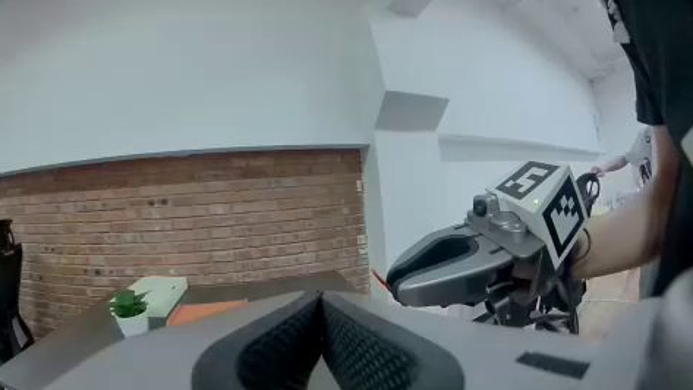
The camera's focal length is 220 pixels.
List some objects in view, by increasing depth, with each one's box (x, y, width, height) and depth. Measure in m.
orange folder: [167, 299, 81, 26], 0.592 m
white box: [129, 276, 59, 41], 0.766 m

